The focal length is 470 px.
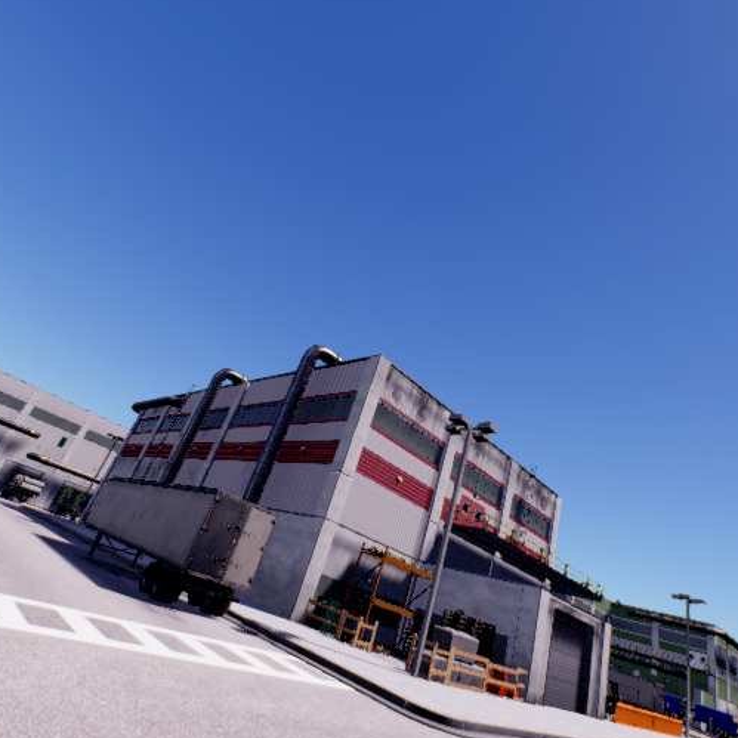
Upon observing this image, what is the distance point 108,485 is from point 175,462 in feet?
34.9

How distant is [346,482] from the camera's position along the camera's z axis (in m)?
25.8

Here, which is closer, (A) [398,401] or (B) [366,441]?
(B) [366,441]

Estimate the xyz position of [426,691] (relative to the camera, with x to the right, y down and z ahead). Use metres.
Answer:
(1.79, 9.97, 14.43)

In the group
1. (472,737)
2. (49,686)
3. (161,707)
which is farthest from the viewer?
(472,737)

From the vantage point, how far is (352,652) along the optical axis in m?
18.0

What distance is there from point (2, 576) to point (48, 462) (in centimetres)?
7042

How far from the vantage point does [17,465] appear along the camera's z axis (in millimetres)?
69776

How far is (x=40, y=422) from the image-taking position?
7206 centimetres

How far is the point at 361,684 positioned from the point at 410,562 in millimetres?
14114

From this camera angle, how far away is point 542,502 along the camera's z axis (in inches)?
1582

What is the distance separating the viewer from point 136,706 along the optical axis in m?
6.38

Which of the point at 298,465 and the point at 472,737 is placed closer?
the point at 472,737

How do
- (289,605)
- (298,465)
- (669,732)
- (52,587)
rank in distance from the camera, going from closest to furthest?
1. (52,587)
2. (289,605)
3. (298,465)
4. (669,732)

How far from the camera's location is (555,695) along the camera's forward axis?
23695 mm

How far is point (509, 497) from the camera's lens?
36511 millimetres

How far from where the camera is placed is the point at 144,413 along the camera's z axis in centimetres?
5722

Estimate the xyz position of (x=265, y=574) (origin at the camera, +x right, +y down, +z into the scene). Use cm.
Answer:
(-557, 1129, 2580)

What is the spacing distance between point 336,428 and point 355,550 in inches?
274

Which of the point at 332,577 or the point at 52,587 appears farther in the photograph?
the point at 332,577

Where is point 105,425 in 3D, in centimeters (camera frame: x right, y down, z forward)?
(-4252, 952, 7788)

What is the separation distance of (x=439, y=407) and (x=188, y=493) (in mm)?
18187

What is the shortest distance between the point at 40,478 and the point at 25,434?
696 centimetres
